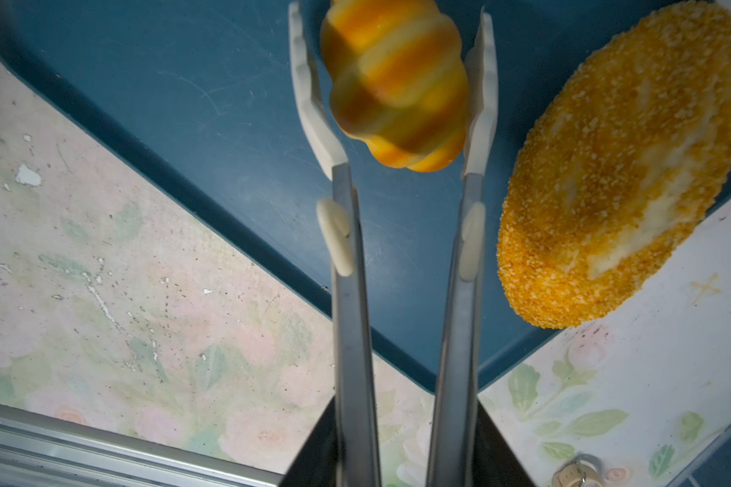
Input: In the image, which direction should the crumb-coated bun at (620, 164) be nudged to increase its distance from the striped ridged roll at (395, 79), left or right?
Output: right
Input: Which is horizontally closer to the right edge of the image, the striped ridged roll at (395, 79) or the crumb-coated bun at (620, 164)?
Output: the crumb-coated bun
